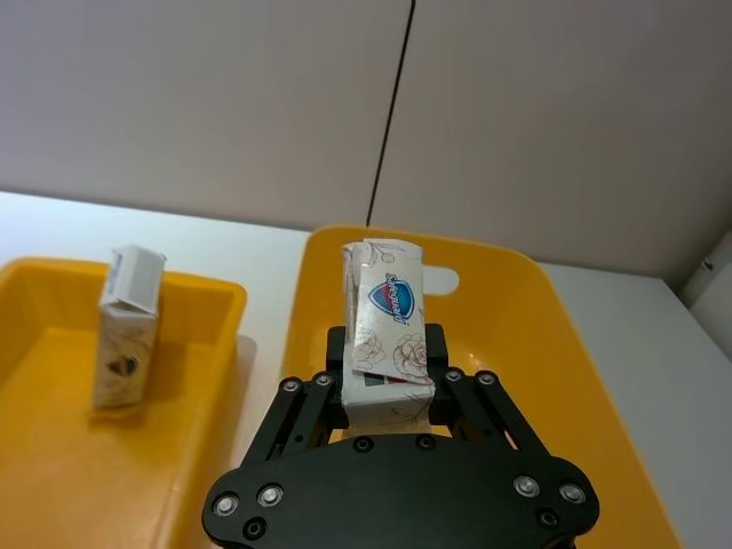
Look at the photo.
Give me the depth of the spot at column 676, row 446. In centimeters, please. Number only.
42.1
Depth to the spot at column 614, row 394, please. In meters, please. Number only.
0.460
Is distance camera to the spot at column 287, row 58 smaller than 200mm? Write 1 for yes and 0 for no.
0
